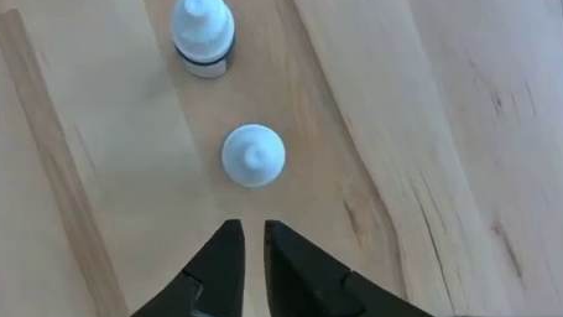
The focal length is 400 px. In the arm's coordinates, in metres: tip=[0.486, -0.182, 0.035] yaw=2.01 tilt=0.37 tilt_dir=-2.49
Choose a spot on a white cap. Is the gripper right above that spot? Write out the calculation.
White cap: at (253, 150)
Spot straight below the gripper: (259, 226)
Offset right in the image ≈ -0.003 m
Offset up in the image ≈ 0.027 m
Image right, in the arm's axes = (cos(yaw), sin(yaw)) = (cos(2.01), sin(2.01)) = (-0.425, 0.905)
Image up, in the arm's axes = (-sin(yaw), cos(yaw)) = (-0.905, -0.425)
Move = offset right · image right + offset up · image up = -0.003 · (-0.425, 0.905) + 0.027 · (-0.905, -0.425) = (-0.023, -0.014) m
Target = tip + move = (0.486, -0.182) + (-0.023, -0.014) = (0.463, -0.196) m
Length of the move = √((-0.023)² + (-0.014)²) = 0.027 m
Lined up (within 0.02 m)? 0.027 ≥ 0.02, so no
